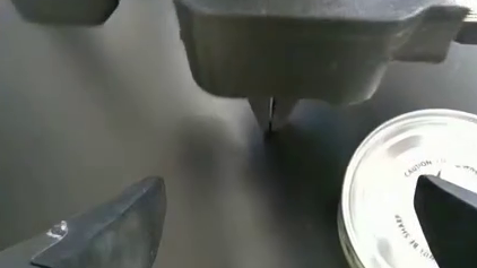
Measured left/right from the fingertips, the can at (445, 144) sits 0.077 m right.
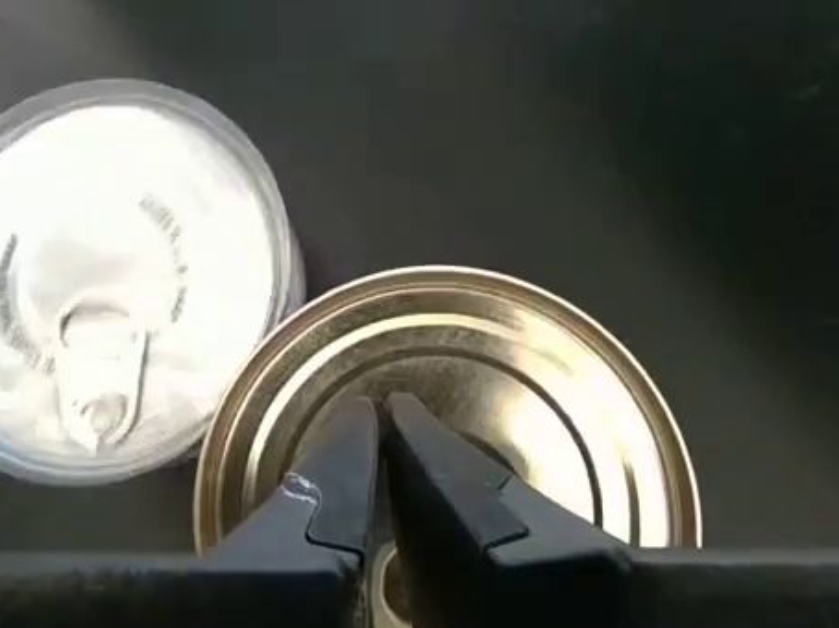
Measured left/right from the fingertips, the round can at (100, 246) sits 0.057 m left.
